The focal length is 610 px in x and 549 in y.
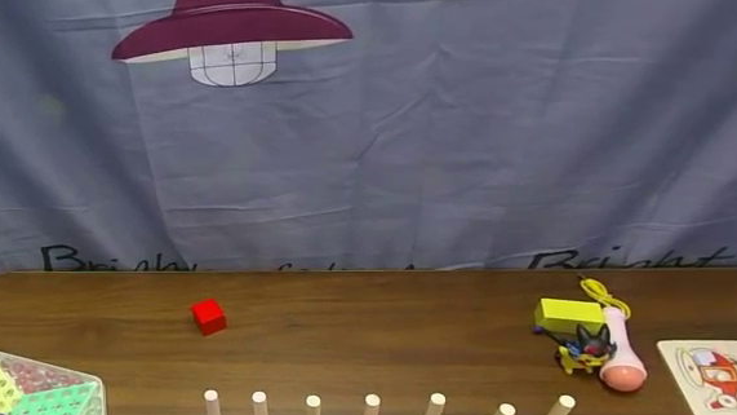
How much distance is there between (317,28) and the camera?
1.766ft

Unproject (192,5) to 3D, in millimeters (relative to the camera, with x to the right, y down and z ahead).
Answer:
(-144, -183, 496)

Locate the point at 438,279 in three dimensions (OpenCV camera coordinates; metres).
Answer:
(0.083, 0.100, 0.785)

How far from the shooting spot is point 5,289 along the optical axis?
0.681 meters

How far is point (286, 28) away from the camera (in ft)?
1.741

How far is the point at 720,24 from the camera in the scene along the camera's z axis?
0.608 meters

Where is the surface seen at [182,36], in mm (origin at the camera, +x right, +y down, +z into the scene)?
(-156, -161, 507)

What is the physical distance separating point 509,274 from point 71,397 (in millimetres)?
544

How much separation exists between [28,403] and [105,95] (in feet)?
1.195

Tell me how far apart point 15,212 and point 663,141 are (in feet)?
2.313

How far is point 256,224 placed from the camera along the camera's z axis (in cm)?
69.8

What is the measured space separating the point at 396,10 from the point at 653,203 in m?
0.401

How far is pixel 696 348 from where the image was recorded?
0.729m

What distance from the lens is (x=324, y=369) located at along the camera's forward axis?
658 millimetres

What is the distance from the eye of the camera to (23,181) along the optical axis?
24.61 inches

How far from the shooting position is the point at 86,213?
2.227ft
